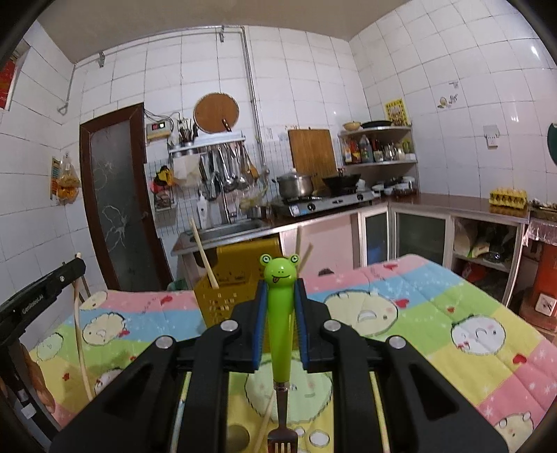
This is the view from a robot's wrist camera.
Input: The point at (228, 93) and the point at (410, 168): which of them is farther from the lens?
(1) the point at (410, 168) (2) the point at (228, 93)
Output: 1
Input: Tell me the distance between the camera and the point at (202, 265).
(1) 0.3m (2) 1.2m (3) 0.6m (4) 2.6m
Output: 2
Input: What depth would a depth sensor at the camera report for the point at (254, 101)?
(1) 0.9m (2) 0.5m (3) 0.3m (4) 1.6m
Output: 4
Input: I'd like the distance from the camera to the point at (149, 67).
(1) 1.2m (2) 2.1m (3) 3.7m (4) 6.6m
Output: 1
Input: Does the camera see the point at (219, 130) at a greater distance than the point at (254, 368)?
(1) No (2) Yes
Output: 2
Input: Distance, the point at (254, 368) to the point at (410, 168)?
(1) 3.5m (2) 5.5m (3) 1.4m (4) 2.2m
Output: 4
